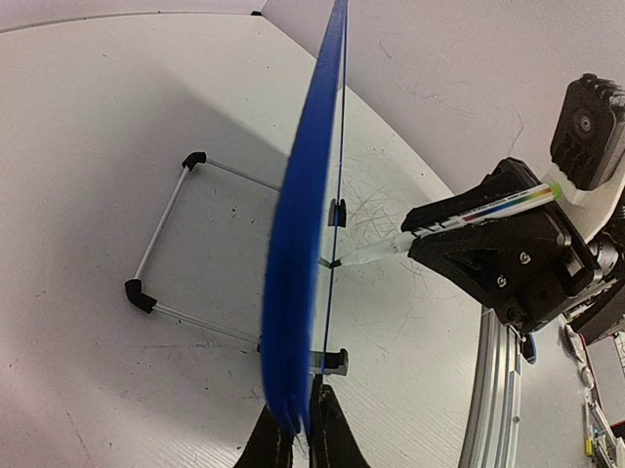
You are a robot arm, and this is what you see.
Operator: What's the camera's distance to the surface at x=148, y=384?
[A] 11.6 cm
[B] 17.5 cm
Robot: [B]
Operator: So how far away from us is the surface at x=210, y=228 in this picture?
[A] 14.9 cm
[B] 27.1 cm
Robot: [B]
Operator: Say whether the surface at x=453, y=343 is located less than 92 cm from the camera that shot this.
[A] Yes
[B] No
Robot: [A]
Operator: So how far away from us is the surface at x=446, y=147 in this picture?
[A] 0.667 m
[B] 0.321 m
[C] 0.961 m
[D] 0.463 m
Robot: [A]
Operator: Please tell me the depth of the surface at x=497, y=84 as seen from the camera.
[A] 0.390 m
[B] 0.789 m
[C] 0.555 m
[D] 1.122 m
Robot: [C]
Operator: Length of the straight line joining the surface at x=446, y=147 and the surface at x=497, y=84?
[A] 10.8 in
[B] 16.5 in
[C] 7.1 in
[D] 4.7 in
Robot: [C]
